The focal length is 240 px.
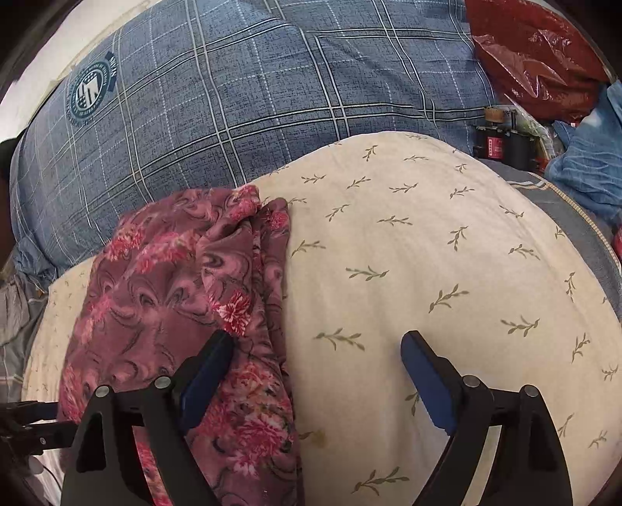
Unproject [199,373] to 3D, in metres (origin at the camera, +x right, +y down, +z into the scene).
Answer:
(-0.043, 0.041, 0.076)

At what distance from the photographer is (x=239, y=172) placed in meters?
0.315

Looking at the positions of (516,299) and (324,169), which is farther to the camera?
(324,169)

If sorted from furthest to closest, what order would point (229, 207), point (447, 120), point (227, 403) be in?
point (447, 120) → point (229, 207) → point (227, 403)

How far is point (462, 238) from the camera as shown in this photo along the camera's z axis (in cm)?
14.7

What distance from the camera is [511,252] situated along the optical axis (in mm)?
124

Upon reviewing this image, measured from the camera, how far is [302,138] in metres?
0.295

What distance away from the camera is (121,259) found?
18.7 centimetres

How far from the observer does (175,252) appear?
16.6 cm

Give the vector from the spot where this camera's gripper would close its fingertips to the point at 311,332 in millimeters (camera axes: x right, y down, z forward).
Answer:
(-2, 3, 8)

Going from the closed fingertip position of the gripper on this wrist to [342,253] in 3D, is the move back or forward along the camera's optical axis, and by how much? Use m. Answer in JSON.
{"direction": "forward", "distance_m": 0.042}

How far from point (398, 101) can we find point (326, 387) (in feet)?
1.143

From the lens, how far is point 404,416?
0.091 m

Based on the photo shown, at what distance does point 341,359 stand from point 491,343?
3.32 inches

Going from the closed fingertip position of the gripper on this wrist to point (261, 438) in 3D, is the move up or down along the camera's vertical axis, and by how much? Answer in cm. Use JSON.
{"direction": "down", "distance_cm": 3.9}

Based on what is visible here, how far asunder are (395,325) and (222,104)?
13.15 inches

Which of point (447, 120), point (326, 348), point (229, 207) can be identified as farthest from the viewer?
point (447, 120)

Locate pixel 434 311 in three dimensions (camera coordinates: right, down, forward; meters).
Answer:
(0.069, 0.026, 0.122)

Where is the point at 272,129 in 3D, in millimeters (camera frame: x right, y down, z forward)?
(-54, -183, 284)

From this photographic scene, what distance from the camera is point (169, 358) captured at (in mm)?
106

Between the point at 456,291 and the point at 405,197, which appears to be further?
the point at 405,197

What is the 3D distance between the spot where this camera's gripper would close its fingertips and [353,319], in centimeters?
2.4

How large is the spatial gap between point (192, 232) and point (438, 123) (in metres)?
0.360

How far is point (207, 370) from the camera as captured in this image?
8.1cm

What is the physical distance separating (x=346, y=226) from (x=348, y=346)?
0.327 feet

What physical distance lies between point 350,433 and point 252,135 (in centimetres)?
33.7

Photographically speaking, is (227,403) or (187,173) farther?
(187,173)
